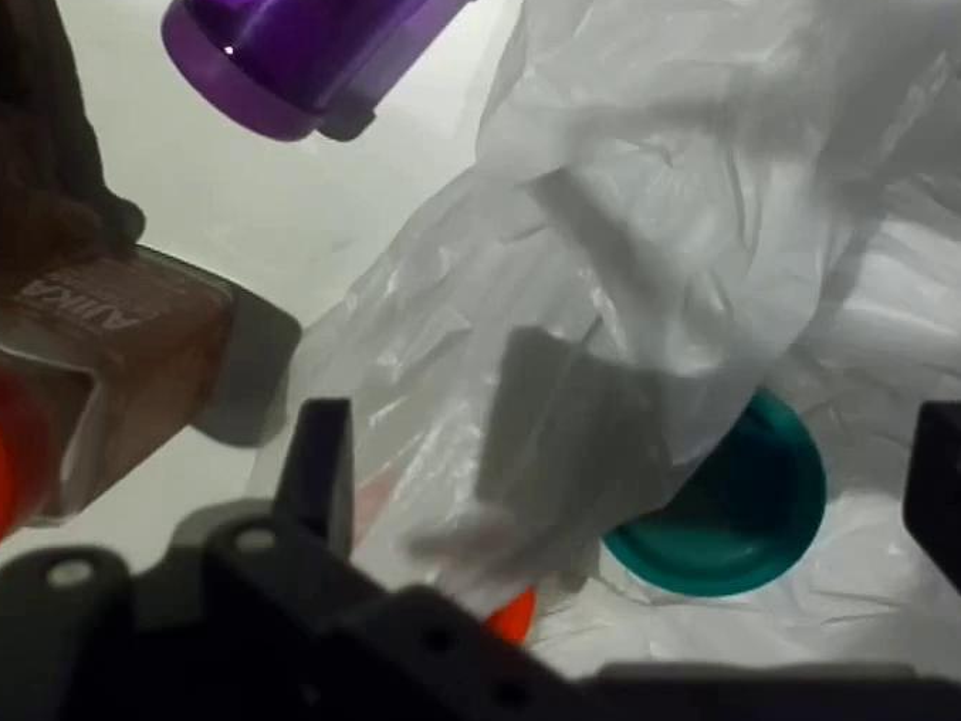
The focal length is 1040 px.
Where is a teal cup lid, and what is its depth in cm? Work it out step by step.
Pixel: (709, 547)
Endpoints: (661, 586), (812, 443)
Apparent span = √((812 - 661)² + (586 - 443)²) = 208 px
Actual span ≈ 4.6 cm
Depth = focal length · actual span / apparent span = 1040 · 4.6 / 208 = 23.0 cm
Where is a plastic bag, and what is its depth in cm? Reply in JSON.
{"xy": [904, 171], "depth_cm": 24.2}
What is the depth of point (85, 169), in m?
0.299
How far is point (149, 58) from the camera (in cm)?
28.9
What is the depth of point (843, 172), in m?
0.211
